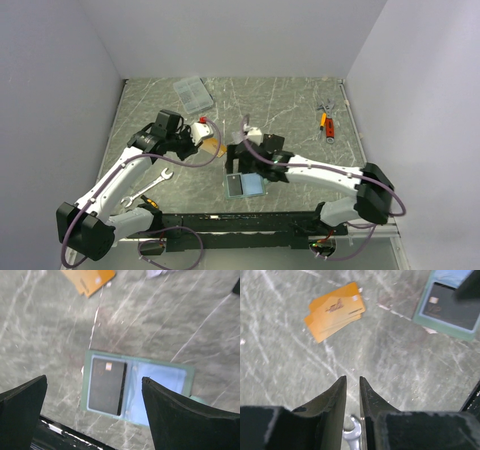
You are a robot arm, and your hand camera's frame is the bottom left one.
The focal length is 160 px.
Advance the TCP 5 in along its approach direction: would it remain short of the dark card at x=106, y=386?
=> no
If the jaws kept going straight ahead, would they pass within 2 in of the dark card at x=106, y=386?
=> no
